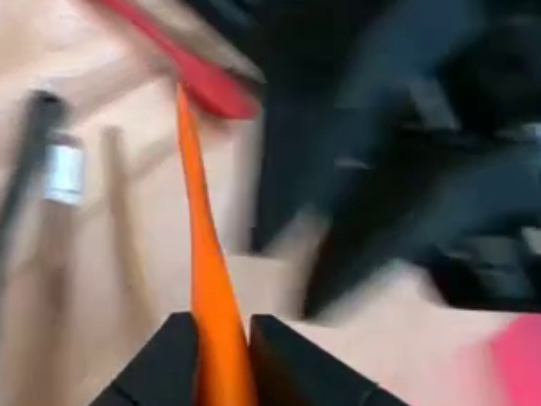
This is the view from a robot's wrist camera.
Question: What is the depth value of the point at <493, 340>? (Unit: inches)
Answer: The point at <493, 340> lies at roughly 17.8 inches from the camera.

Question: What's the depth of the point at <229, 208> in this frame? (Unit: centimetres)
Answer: The camera sees the point at <229, 208> at a depth of 35.5 centimetres.

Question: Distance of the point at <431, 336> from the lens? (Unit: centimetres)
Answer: The camera is separated from the point at <431, 336> by 40.3 centimetres.

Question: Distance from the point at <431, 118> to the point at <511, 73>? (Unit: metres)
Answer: The 3D distance between the point at <511, 73> and the point at <431, 118> comes to 0.023 metres.

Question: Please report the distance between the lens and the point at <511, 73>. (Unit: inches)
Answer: From the lens, the point at <511, 73> is about 7.0 inches away.

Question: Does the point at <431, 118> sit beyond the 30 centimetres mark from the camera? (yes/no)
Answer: No

